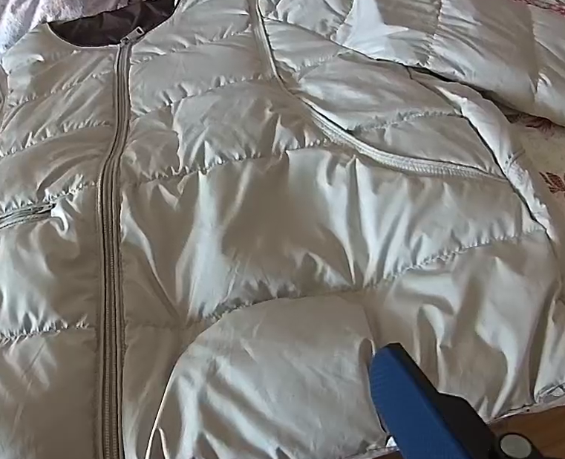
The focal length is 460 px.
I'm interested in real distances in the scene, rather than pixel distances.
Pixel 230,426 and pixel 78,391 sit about 9cm from each other.
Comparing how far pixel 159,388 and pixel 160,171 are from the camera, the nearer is pixel 159,388.
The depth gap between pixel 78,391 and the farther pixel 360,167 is 7cm.
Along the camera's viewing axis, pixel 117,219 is 29cm out.
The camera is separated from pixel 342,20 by 41cm.
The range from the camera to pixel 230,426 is 20cm.
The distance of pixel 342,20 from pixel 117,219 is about 29cm.
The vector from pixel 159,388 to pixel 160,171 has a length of 15cm.
